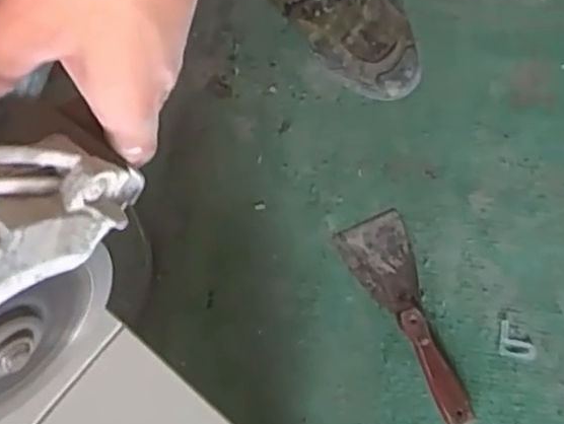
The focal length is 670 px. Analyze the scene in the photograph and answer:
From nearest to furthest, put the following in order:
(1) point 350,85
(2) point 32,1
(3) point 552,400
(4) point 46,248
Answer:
1. (2) point 32,1
2. (4) point 46,248
3. (3) point 552,400
4. (1) point 350,85

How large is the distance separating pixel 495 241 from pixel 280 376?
259 mm

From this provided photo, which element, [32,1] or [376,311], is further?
[376,311]

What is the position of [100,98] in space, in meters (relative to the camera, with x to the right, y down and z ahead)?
(-0.068, -0.043, 0.254)

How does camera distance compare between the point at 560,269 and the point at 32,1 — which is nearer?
the point at 32,1

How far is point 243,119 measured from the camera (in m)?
0.737

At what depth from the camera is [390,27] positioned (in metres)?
0.719

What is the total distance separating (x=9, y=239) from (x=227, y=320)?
0.459m

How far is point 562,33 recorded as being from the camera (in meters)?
0.735

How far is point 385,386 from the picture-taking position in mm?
668

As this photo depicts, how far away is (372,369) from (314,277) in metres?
0.108

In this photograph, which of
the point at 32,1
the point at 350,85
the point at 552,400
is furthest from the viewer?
the point at 350,85

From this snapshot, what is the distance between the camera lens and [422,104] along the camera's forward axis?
0.737 meters

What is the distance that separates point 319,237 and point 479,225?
0.551 ft

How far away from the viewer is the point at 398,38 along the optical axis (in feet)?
2.348

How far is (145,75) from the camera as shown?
251 mm

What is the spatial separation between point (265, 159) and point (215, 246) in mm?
109

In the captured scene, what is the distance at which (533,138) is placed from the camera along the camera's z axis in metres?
0.717

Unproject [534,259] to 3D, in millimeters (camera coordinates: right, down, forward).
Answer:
(257, 48, 688)

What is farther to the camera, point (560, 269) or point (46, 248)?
point (560, 269)

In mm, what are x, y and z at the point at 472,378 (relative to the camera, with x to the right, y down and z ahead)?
(184, 161, 658)

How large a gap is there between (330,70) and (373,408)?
359 mm

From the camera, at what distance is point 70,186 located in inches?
10.17
